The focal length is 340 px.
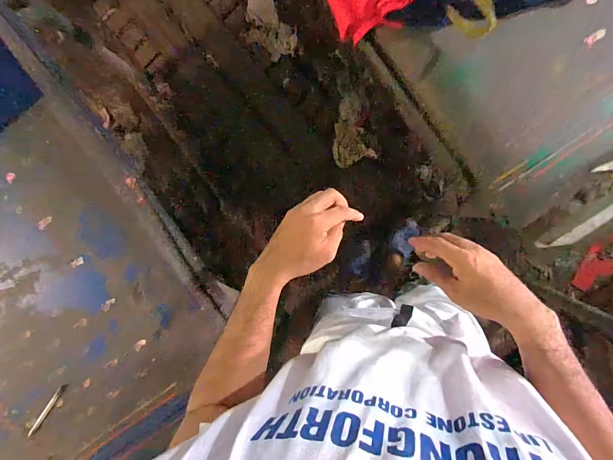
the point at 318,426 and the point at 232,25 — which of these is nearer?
the point at 318,426

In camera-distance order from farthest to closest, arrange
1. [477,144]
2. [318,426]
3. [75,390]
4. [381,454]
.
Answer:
[75,390] > [477,144] > [318,426] > [381,454]

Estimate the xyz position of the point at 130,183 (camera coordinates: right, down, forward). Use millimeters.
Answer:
(-362, -97, 701)

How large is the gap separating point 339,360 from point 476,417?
0.483 feet

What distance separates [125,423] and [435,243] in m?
0.703

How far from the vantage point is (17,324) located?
2.262 feet

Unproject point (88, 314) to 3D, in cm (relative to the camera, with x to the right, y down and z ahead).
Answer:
(-44.3, 17.1, 69.0)

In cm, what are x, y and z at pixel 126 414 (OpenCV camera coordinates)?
(-36.7, 37.5, 69.3)

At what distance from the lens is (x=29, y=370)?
697mm

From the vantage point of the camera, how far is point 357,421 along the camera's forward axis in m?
0.289

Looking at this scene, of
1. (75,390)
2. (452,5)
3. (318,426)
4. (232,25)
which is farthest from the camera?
(232,25)

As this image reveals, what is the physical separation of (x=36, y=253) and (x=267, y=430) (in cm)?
64.5

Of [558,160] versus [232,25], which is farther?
[232,25]

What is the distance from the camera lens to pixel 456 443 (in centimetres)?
27.6

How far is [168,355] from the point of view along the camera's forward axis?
69.2 centimetres

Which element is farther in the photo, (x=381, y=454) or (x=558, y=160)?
(x=558, y=160)

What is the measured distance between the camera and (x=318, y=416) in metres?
0.295

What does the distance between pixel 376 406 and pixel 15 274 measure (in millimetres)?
747

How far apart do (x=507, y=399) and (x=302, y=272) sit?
0.264 metres

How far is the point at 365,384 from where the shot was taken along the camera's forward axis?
13.51 inches

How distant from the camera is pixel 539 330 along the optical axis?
390mm

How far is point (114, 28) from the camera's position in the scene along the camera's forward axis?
5.043ft

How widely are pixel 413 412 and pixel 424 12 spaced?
0.525 m
